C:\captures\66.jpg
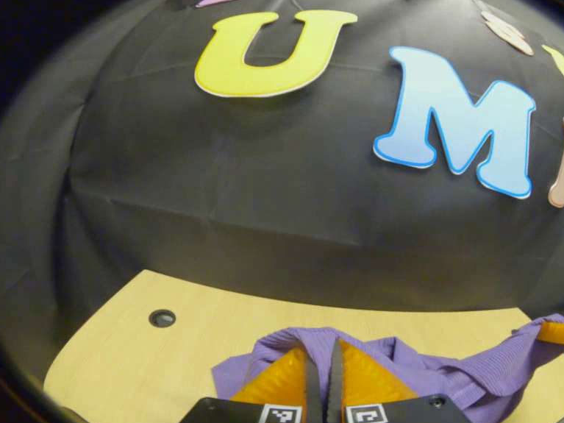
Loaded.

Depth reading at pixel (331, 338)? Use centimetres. 12.6 cm
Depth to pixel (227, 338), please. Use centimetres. 36.0 cm
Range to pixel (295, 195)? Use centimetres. 44.6 cm
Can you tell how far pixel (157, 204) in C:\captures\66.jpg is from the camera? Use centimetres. 50.7 cm
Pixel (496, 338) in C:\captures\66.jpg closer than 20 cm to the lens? no
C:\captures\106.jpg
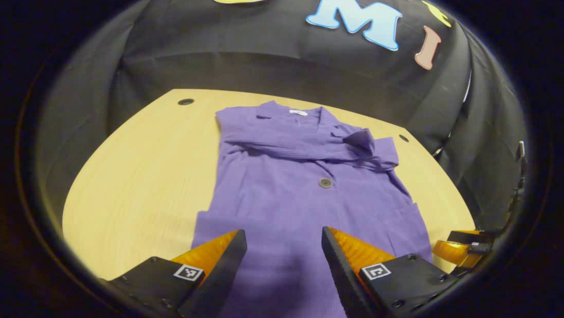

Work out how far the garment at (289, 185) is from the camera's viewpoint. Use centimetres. 25.8 cm
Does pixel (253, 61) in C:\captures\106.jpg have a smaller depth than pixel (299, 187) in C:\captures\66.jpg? no
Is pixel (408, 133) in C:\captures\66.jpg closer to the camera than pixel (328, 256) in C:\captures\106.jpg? no
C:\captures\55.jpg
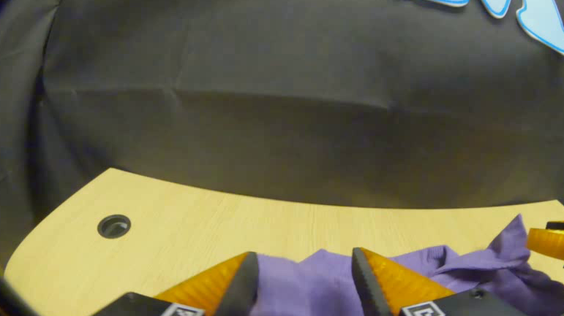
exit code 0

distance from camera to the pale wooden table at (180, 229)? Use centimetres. 28.3 cm
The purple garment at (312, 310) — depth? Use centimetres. 17.6 cm
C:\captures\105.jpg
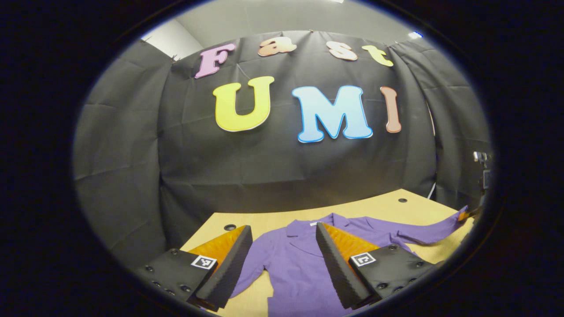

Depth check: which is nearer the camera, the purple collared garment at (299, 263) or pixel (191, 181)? the purple collared garment at (299, 263)
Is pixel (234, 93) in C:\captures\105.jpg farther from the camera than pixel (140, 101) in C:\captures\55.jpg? yes
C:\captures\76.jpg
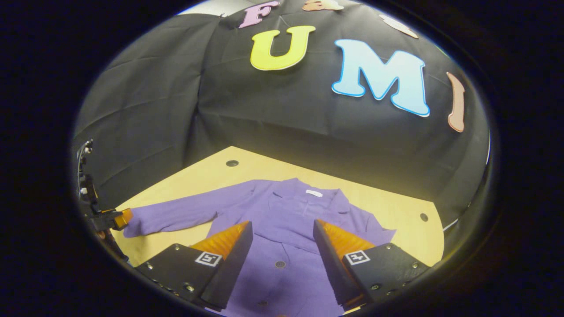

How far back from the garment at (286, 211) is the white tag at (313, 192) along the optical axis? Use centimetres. 7.6 cm
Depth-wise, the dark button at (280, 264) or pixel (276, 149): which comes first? the dark button at (280, 264)
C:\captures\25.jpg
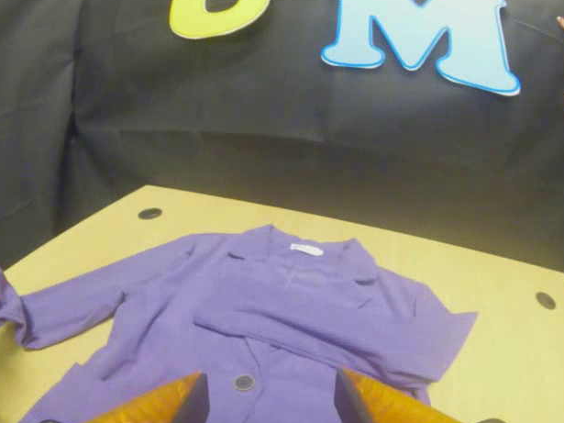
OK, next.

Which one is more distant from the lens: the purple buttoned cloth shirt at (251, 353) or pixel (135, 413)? the purple buttoned cloth shirt at (251, 353)
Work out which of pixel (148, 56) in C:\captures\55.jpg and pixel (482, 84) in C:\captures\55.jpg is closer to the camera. pixel (482, 84) in C:\captures\55.jpg
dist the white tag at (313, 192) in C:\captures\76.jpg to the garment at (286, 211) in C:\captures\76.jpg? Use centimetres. 12.1 cm
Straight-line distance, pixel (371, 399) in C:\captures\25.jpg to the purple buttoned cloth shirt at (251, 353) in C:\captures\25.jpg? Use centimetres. 19.4 cm
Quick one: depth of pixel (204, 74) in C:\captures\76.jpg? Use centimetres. 64.0 cm
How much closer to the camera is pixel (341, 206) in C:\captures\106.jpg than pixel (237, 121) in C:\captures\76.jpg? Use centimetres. 40.0 cm
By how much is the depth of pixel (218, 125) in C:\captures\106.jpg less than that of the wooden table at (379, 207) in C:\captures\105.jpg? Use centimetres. 18.1 cm
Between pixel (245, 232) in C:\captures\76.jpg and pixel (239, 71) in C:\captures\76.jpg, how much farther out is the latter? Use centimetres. 41.8 cm
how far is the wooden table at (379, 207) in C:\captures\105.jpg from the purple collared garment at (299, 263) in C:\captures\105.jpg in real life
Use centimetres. 51.8 cm
